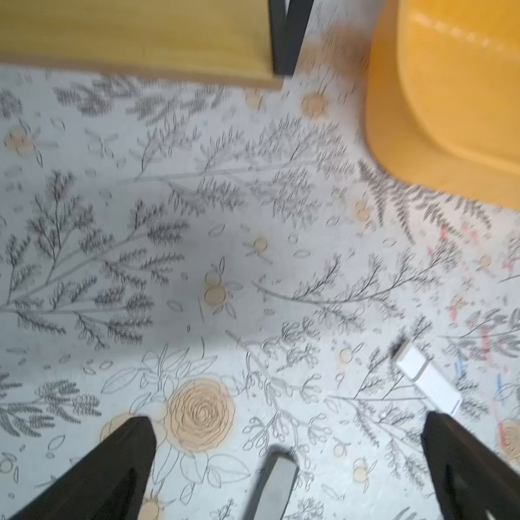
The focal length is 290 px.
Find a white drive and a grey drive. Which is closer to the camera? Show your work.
White drive: at (428, 378), depth ≈ 20.2 cm
Grey drive: at (277, 482), depth ≈ 16.9 cm
Depths: 16.9 < 20.2
Closer to the camera: grey drive
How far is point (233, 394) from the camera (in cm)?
17.5
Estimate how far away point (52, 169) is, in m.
0.17
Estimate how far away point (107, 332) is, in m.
0.16
